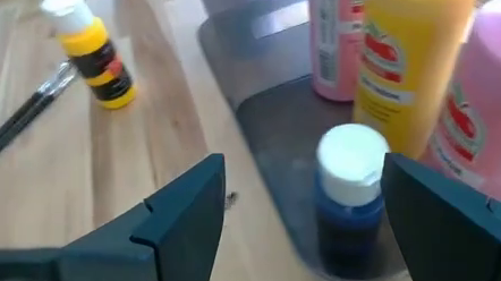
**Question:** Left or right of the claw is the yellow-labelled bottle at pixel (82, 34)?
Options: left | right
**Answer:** left

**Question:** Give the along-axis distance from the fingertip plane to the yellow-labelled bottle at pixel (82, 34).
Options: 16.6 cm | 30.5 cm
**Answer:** 16.6 cm

